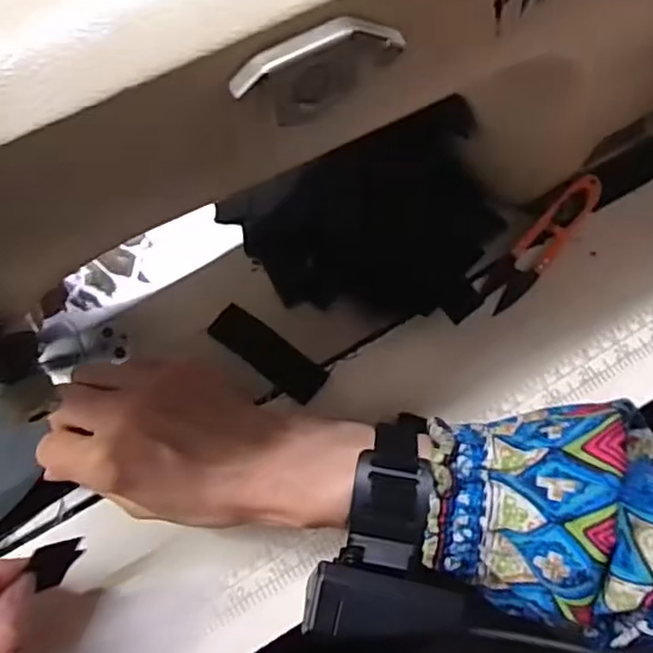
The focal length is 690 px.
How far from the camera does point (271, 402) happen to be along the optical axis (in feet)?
1.25

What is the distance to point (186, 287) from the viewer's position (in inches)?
15.82

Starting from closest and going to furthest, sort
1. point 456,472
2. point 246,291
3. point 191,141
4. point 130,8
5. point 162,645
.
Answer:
point 130,8
point 191,141
point 456,472
point 162,645
point 246,291

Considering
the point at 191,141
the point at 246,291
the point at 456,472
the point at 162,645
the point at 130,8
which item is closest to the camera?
the point at 130,8

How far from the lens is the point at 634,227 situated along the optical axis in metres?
0.41

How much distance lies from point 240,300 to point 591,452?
8.08 inches

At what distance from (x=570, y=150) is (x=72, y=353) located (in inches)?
11.88

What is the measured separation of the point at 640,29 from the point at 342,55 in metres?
0.16

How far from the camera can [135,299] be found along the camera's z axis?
39.9cm

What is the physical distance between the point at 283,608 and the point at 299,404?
0.352 feet

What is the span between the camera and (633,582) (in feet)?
0.90

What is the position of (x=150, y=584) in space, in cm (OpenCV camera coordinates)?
(-9.2, 13.5, 36.0)

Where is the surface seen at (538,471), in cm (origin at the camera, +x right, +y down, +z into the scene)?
(9.1, 6.2, 29.7)

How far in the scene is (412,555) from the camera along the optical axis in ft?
1.03

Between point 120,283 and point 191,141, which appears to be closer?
point 191,141

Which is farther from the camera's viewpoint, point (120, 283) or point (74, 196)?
point (120, 283)

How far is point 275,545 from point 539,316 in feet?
0.65

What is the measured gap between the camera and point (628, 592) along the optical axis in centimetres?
27.2

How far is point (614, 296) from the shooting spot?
1.315 ft

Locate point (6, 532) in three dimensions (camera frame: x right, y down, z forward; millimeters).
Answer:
(-169, 108, 363)

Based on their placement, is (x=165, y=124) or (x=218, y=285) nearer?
(x=165, y=124)

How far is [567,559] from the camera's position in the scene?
28.0 centimetres

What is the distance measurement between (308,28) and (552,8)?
0.09 metres
